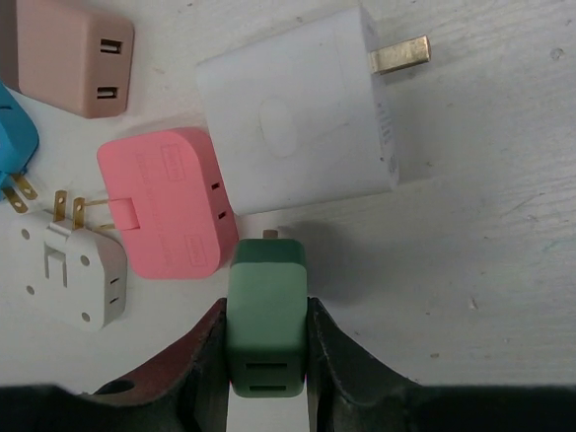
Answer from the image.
Question: what's the forward distance to the brown adapter at 64,49 from the fingertips along the tool axis
Answer in mm.
Answer: 68 mm

Question: How far from the tips of my gripper is the pink adapter at 170,206 in mm?
Answer: 60 mm

Question: The blue adapter at 5,138, relative to the gripper: left side or right side?
Answer: Left

Question: What's the distance to the blue adapter at 5,138 from the camera position in mm?
Answer: 182 mm

Question: For the brown adapter at 64,49, what's the left/right correction for the gripper in mm?
Answer: Left 77 mm

